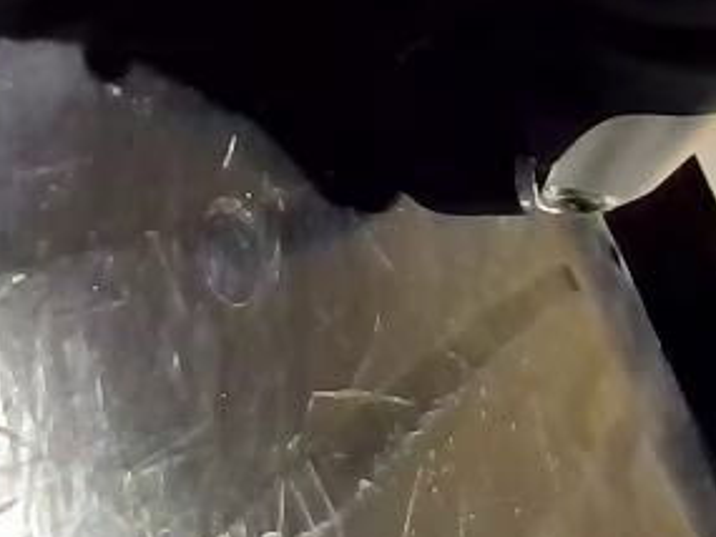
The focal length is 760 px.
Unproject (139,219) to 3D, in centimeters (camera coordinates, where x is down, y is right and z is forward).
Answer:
(-0.5, -2.3, 7.4)

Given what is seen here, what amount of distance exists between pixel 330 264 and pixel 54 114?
1.60 inches

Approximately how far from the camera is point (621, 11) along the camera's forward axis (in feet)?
0.22

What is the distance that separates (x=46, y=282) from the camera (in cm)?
6.6

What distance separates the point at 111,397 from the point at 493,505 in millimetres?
67

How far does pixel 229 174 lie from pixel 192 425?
2.8 centimetres

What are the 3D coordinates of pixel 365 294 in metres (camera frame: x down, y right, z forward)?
(0.003, 0.000, 0.101)

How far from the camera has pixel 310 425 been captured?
9.2cm

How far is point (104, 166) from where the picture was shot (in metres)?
0.07

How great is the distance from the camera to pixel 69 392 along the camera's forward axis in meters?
0.07

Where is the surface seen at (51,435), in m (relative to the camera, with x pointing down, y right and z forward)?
(0.015, -0.027, 0.064)

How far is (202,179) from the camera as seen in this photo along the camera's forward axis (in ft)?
0.27

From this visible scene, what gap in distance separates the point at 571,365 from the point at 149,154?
0.300ft

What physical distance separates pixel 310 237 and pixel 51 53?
39 millimetres

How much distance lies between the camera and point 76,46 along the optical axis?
0.07 meters

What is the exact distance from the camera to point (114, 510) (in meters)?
0.07

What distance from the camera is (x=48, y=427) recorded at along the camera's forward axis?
6.4cm
